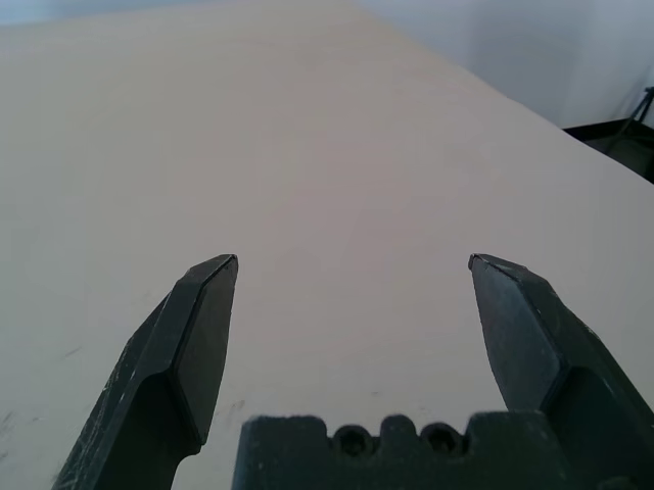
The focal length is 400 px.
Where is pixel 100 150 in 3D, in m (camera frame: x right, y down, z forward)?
(-0.222, -0.095, 0.401)

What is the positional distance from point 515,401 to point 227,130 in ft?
1.27

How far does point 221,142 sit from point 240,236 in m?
0.16

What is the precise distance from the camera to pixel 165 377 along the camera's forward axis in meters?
0.08

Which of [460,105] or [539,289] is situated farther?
[460,105]

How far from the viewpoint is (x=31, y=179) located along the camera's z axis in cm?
36.4

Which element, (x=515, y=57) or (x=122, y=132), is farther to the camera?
(x=515, y=57)

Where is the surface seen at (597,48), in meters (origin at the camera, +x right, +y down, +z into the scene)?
(1.212, -0.866, 1.751)

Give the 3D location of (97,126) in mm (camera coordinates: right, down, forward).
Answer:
(-255, -136, 454)

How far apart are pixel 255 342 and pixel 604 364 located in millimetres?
160

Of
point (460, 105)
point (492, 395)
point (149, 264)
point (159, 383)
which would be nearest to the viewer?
point (159, 383)

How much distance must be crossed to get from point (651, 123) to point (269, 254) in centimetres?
244.5

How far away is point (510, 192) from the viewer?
0.29 m

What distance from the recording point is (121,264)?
0.857 feet

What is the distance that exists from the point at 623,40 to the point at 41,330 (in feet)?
7.71

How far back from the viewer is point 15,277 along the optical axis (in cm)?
25.9

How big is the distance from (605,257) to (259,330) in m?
0.20

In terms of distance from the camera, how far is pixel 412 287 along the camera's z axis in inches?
8.86

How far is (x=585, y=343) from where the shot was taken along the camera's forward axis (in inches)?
3.07

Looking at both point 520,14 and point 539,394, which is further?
point 520,14

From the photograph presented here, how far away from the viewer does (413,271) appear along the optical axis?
23.5 cm

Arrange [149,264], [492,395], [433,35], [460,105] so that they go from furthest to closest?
[433,35] → [460,105] → [149,264] → [492,395]

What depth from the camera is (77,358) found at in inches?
8.07
